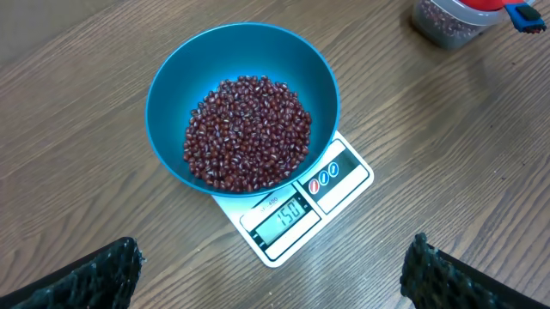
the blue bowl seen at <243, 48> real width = 16.7 cm.
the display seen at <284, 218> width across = 2.2 cm.
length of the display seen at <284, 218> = 5.2 cm.
